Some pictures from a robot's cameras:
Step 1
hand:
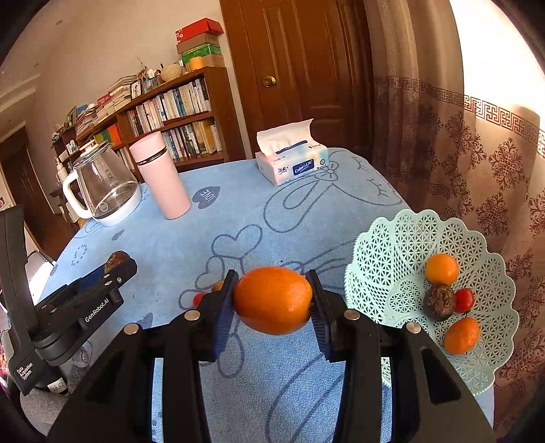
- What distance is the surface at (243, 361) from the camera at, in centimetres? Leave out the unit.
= 16.9
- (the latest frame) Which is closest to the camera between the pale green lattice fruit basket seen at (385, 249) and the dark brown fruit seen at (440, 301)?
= dark brown fruit
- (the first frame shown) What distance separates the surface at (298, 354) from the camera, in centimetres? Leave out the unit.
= 16.7
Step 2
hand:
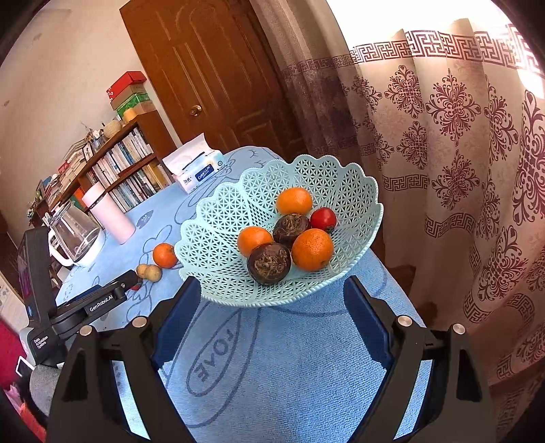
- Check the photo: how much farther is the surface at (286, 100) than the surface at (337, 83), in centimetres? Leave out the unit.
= 43.8
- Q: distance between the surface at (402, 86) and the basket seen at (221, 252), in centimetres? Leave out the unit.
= 57.1
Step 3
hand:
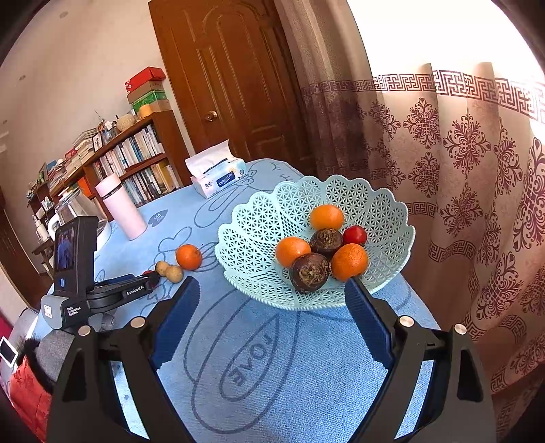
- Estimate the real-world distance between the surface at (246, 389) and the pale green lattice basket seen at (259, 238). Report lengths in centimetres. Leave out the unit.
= 18.5
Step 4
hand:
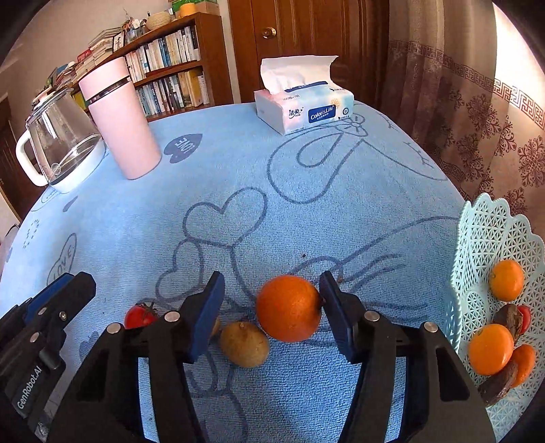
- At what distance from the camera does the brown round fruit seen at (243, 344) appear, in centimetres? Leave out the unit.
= 9.4
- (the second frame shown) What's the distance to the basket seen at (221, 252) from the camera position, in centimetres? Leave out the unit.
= 24.0
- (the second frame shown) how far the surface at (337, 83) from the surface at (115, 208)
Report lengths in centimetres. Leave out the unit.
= 89.9
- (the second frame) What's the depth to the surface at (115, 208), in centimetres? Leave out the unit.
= 40.6
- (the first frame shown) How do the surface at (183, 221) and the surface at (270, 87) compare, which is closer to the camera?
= surface at (183, 221)
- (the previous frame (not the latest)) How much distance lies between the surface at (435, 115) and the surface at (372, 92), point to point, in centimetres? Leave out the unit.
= 35.6
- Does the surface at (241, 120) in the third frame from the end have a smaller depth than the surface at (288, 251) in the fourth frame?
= No
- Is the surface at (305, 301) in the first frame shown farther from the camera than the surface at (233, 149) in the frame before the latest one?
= No
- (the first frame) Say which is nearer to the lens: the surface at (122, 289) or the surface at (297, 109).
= surface at (122, 289)
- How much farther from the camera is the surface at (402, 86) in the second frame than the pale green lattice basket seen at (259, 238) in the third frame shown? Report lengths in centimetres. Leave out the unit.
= 9.7
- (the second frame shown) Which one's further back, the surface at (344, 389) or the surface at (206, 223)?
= surface at (206, 223)
